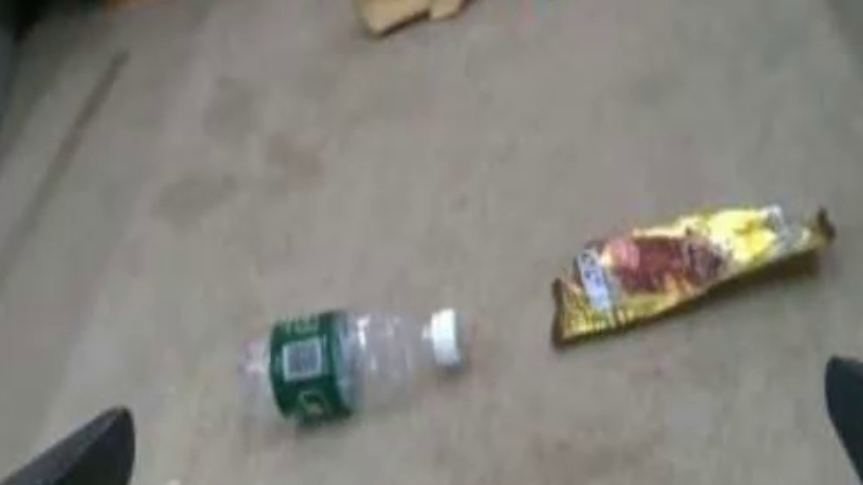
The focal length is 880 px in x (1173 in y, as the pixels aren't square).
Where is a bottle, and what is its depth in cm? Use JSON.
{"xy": [322, 367], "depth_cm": 66.9}
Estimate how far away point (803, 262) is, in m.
0.64
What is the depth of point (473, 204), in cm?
82.5
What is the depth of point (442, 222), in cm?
82.6
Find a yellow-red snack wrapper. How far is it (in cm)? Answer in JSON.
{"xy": [635, 278], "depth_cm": 66.3}
